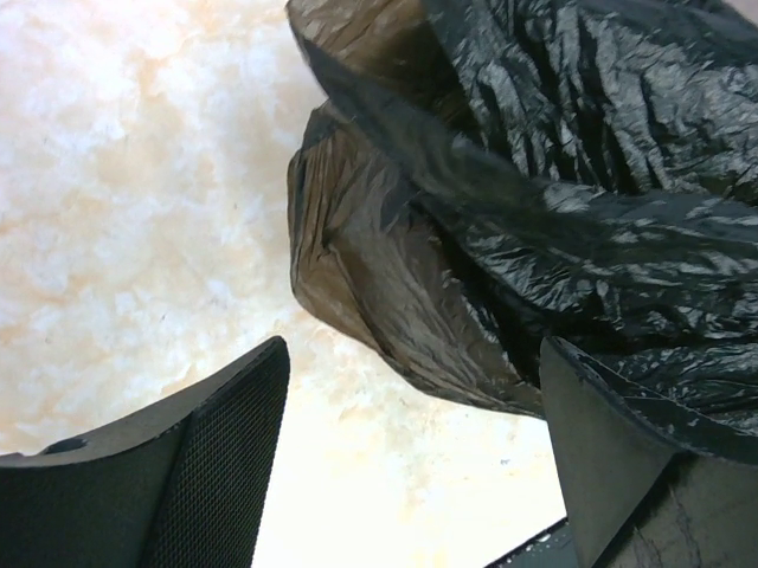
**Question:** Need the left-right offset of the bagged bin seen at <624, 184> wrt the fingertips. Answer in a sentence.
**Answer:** The left-right offset of the bagged bin seen at <624, 184> with respect to the end effector is 2.5 in right.

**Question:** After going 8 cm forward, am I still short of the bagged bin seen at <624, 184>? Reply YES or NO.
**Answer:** NO

